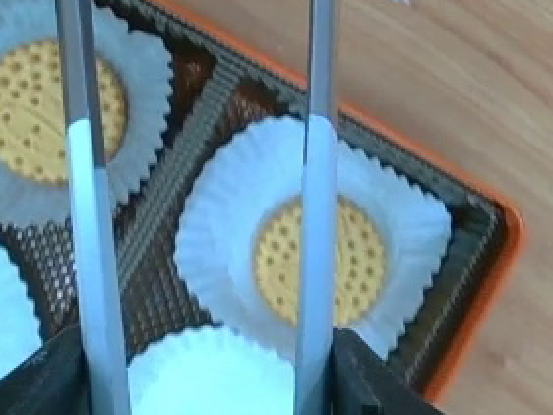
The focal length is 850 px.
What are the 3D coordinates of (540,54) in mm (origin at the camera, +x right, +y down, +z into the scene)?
(99, -58, 326)

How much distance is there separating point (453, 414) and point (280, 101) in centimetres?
14.3

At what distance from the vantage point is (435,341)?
0.28 meters

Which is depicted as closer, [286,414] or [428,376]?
[428,376]

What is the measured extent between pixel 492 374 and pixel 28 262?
7.21 inches

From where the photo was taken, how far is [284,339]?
30.0 centimetres

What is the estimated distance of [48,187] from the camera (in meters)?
0.28

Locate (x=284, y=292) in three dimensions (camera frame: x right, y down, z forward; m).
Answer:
(0.002, 0.030, 0.302)

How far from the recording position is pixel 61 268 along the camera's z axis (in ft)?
0.94

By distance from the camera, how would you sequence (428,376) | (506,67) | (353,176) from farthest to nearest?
(506,67) > (353,176) > (428,376)

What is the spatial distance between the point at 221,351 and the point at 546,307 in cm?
13.2

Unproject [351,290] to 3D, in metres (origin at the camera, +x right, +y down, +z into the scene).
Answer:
(0.026, 0.030, 0.305)

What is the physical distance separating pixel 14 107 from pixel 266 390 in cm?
13.1

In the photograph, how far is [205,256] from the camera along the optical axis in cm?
29.8

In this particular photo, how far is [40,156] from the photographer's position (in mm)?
283

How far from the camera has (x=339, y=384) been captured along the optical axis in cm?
11.5

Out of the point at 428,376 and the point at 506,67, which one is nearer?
the point at 428,376

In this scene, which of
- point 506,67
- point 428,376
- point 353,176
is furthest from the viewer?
point 506,67

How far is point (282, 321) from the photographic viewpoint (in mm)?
304

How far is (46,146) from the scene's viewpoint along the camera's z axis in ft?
0.93

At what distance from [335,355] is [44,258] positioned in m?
0.18

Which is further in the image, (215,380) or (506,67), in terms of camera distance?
(506,67)

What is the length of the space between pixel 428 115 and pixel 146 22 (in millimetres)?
114
